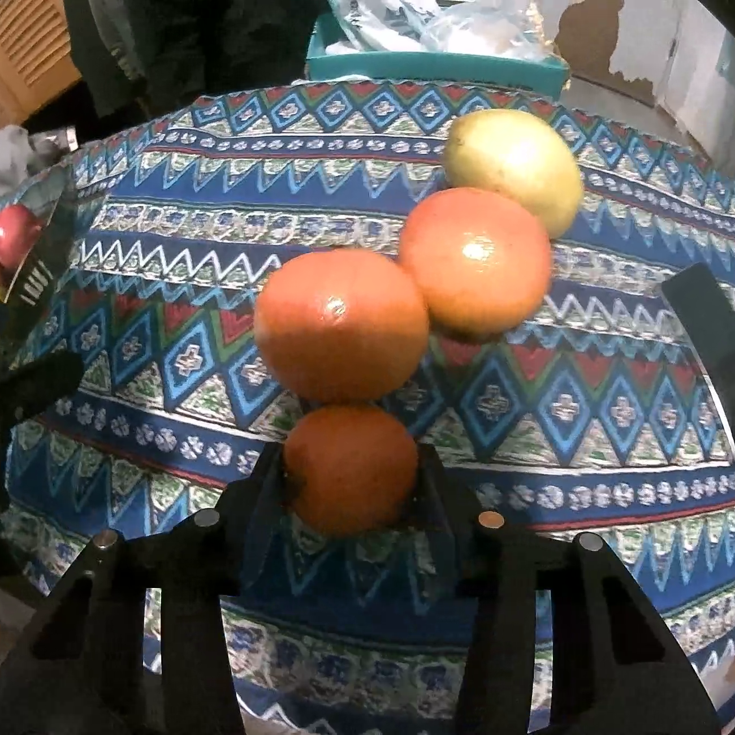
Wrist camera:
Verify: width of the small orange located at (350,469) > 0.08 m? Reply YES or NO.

NO.

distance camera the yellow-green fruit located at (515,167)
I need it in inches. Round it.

Approximately 5 in.

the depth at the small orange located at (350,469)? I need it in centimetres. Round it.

Approximately 10 cm.

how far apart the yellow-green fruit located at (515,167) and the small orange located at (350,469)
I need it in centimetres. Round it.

Approximately 14 cm.

